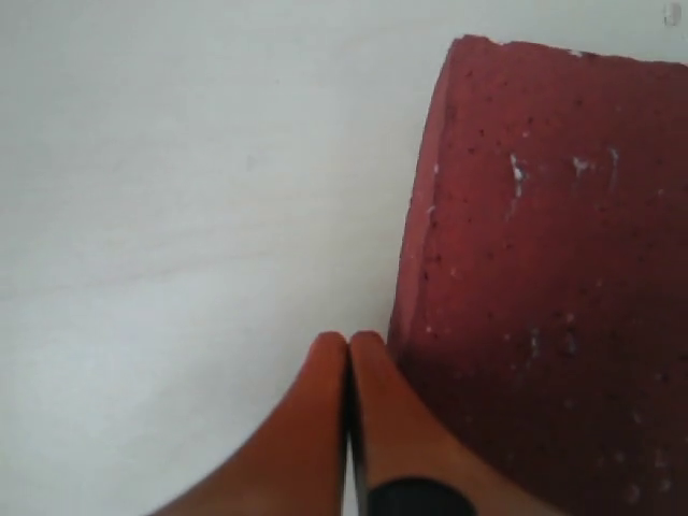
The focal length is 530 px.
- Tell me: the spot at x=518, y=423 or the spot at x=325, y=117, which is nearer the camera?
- the spot at x=518, y=423
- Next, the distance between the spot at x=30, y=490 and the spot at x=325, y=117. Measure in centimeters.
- 14.1cm
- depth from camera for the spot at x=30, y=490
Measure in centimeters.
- 15.7cm
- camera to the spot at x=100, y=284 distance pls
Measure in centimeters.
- 16.1cm
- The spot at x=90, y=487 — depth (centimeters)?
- 15.7cm
